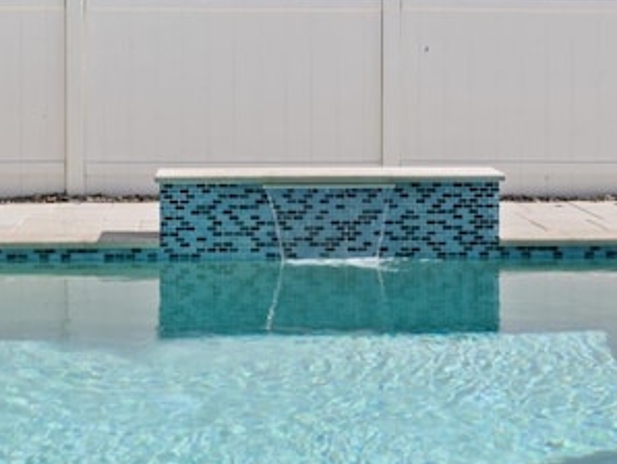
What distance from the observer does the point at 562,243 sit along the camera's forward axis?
836 cm

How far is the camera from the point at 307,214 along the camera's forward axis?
854 cm

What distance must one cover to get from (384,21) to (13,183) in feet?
9.36

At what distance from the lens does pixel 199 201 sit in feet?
27.8

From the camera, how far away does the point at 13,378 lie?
5733 millimetres

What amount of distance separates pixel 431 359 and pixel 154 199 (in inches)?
177

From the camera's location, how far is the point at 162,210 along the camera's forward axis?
8.39m

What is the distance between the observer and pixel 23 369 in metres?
5.86

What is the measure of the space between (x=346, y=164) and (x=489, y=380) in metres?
4.58

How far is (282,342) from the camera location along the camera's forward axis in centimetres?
640

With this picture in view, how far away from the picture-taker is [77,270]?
8.13 m

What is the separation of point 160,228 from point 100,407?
3225 mm

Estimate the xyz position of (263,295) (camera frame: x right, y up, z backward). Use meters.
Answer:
(-0.23, -0.33, -7.49)

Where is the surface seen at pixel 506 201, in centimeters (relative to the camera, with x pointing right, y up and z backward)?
(141, 21, -1030)

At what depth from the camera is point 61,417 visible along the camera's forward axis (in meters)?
5.15

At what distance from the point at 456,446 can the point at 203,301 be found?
2770mm

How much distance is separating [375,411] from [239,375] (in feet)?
2.48

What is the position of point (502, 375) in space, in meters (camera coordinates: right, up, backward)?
(0.77, -0.57, -5.78)
